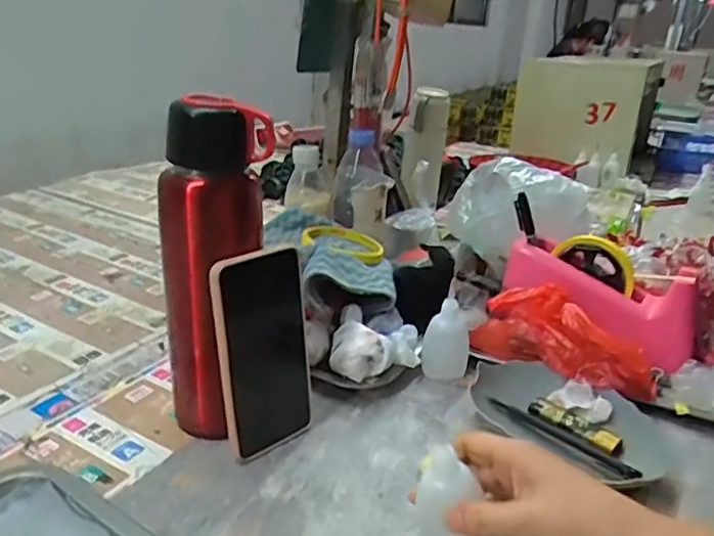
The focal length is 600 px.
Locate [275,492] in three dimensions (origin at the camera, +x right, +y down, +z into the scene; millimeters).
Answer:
(-60, 166, 442)

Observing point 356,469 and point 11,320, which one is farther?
point 11,320

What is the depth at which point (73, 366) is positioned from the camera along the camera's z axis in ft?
1.920

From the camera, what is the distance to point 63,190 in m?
1.070

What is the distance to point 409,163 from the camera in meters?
1.054

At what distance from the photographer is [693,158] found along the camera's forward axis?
4.992 feet

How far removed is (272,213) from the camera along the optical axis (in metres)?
1.048

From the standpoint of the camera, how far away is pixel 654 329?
23.17 inches

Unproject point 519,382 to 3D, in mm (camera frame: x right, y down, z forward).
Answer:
(151, 106, 558)

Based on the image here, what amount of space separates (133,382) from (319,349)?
0.591 feet

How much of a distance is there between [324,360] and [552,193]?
31.0 centimetres

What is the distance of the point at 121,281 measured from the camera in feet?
2.513

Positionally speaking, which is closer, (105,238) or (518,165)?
(518,165)

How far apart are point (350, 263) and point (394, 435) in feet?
0.611

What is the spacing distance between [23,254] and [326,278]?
507 millimetres

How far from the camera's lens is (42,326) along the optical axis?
2.123ft

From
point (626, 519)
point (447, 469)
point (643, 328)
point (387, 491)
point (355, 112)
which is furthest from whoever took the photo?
point (355, 112)

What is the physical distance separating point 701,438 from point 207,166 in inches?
18.24

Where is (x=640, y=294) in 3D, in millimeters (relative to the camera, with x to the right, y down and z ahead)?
(297, 27, 627)

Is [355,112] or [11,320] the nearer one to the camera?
[11,320]

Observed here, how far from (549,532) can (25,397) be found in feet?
1.485

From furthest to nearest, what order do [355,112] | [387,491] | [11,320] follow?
[355,112], [11,320], [387,491]

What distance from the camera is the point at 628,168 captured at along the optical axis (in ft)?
5.439
